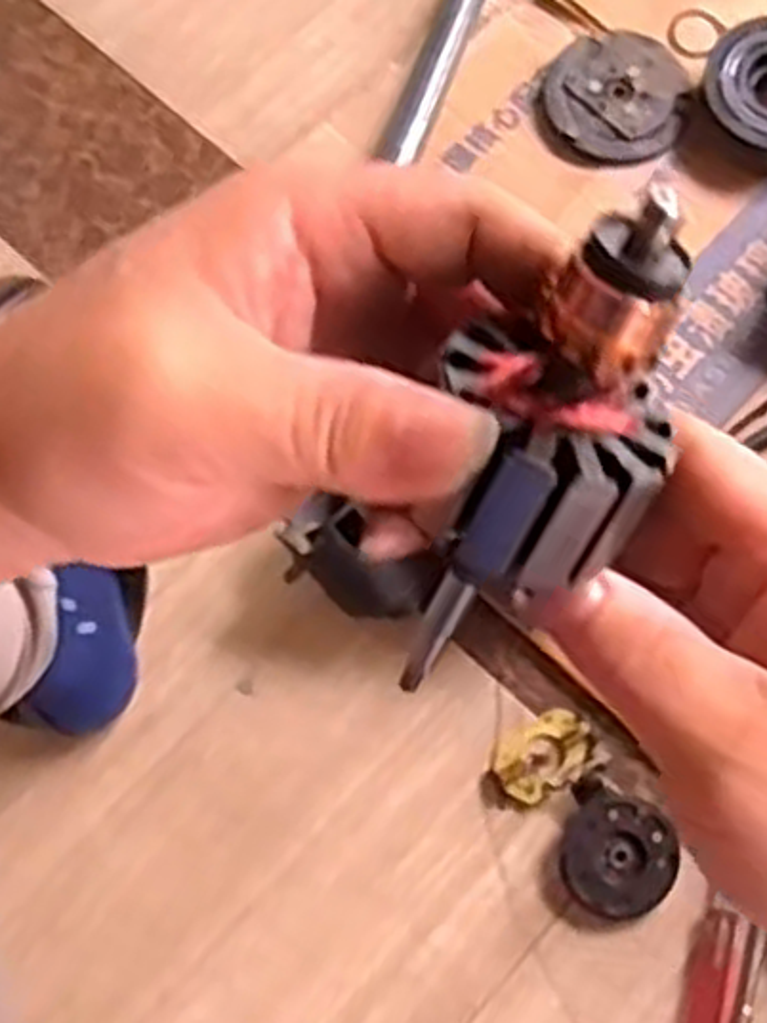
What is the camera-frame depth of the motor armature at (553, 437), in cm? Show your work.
Opposite edges: (670, 191), (404, 690)
Physical span parallel to the image plane ≈ 10.9 cm
Apparent span = √((670 − 404)² + (690 − 191)²) = 565 px
Focal length ≈ 1260 px
Depth = focal length × physical span / apparent span = 1260 × 10.9 / 565 = 24.3 cm
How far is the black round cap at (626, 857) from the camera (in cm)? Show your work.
Opposite edges: (598, 775), (598, 918)
Physical span parallel to the image plane ≈ 8.6 cm
Apparent span = 918 − 775 = 143 px
Depth = focal length × physical span / apparent span = 1260 × 8.6 / 143 = 75.8 cm
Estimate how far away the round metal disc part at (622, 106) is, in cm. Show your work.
Opposite edges: (536, 92), (688, 92)
Physical span parallel to the image plane ≈ 10.9 cm
Apparent span = 688 − 536 = 152 px
Depth = focal length × physical span / apparent span = 1260 × 10.9 / 152 = 90.4 cm
